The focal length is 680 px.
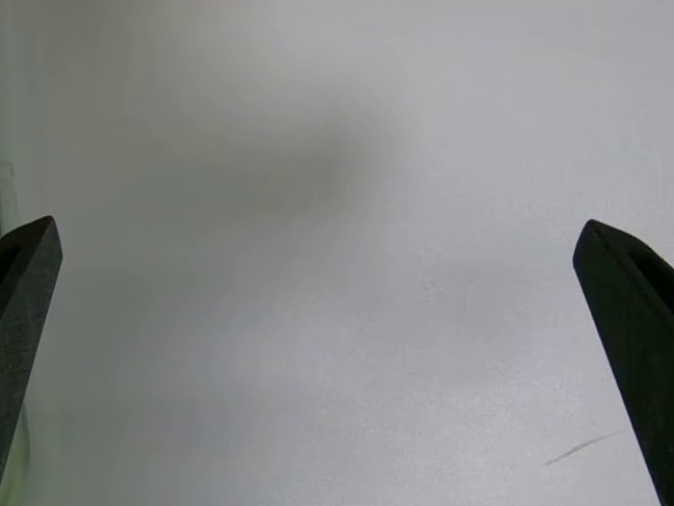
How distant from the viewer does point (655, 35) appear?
0.248 metres

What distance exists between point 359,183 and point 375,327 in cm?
5.2

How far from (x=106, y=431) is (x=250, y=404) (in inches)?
2.15

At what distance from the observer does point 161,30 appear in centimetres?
23.6

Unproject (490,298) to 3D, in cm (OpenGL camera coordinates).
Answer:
(5.3, -1.6, -24.7)

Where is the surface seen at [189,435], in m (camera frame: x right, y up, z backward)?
(-0.054, -0.067, -0.241)

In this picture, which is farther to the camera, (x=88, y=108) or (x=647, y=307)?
(x=88, y=108)

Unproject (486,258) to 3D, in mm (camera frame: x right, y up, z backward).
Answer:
(52, -2, -246)

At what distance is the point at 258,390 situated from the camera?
24.2 centimetres

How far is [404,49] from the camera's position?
0.242m

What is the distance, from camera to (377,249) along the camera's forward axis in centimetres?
24.3

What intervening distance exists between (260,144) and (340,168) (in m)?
0.030

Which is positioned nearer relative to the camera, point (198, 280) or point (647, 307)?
point (647, 307)

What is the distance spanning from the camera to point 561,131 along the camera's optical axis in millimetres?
247

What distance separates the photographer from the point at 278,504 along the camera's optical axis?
244mm

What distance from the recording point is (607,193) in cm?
24.8

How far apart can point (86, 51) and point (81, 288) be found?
0.085 meters

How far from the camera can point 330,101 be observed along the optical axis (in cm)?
24.1

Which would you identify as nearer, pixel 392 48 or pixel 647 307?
pixel 647 307

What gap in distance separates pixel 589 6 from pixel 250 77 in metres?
0.119

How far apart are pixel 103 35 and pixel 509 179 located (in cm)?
15.3
